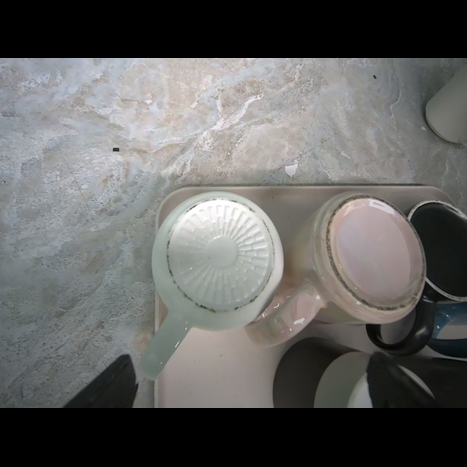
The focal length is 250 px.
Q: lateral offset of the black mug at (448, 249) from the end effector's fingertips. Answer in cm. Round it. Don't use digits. right: seventeen centimetres
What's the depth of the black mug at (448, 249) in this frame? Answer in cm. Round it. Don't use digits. twenty-one centimetres
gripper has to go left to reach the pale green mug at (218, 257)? yes
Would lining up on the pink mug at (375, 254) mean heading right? yes
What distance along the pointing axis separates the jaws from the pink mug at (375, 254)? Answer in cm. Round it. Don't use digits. eight centimetres
